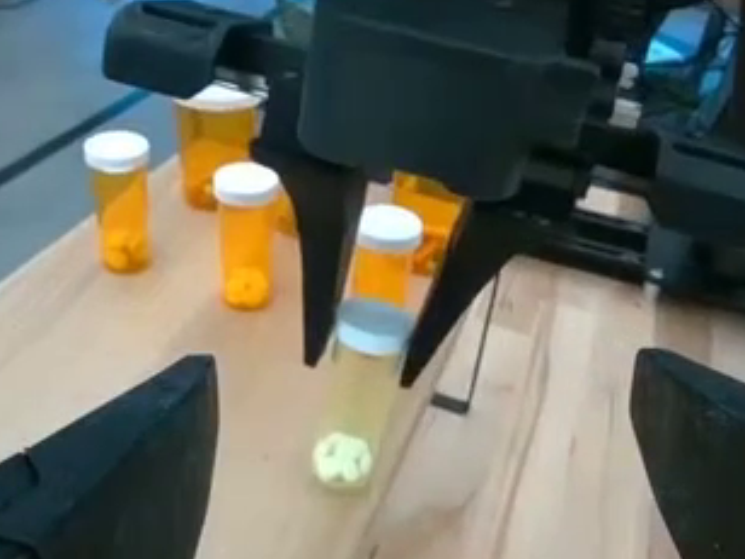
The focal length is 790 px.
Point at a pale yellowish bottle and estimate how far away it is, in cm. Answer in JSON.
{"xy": [376, 325], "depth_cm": 24.5}
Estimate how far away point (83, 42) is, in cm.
330.4
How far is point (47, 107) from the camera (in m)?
2.761
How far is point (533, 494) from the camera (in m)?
0.462
